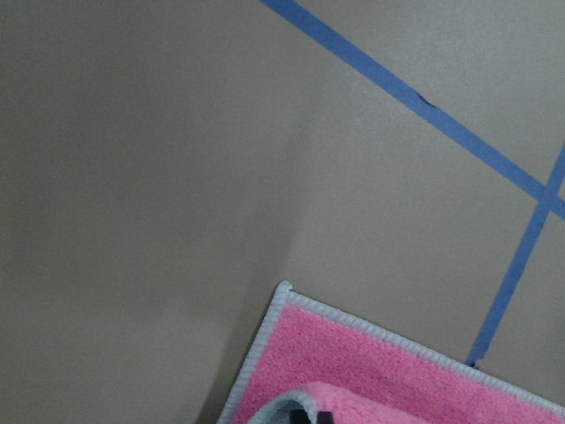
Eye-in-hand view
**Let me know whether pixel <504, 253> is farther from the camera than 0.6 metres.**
no

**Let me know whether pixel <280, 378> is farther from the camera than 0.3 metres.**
no

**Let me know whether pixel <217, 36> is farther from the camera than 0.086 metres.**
yes

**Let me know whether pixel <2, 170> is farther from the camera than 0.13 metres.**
yes

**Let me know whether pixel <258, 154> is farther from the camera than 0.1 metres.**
yes

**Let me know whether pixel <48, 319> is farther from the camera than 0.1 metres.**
yes

